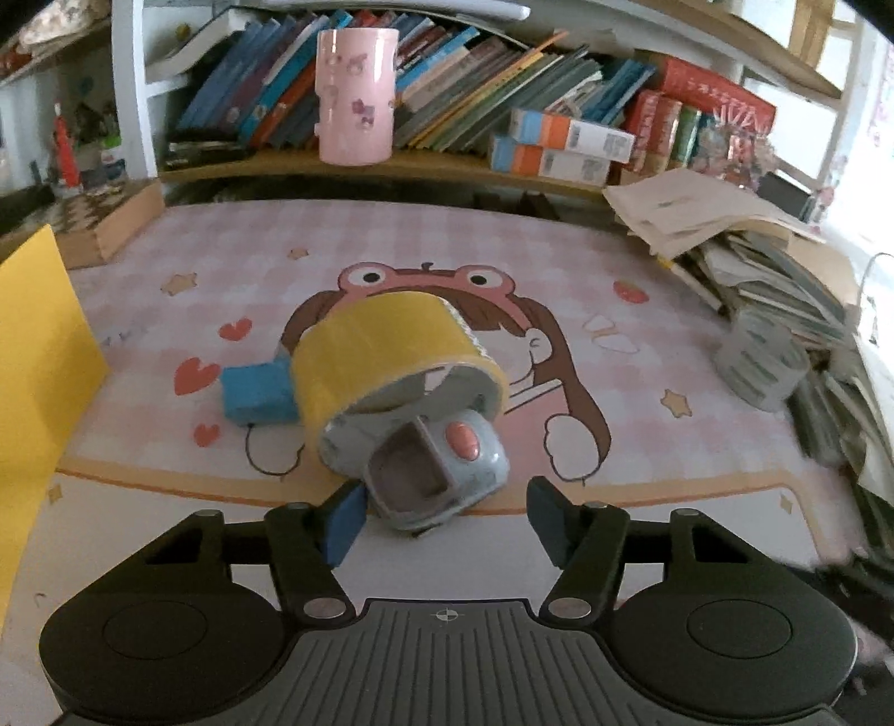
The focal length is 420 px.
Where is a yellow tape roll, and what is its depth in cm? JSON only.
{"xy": [361, 364], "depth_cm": 14.9}
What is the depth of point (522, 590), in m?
0.167
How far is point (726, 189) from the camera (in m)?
0.359
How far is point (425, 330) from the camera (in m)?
0.159
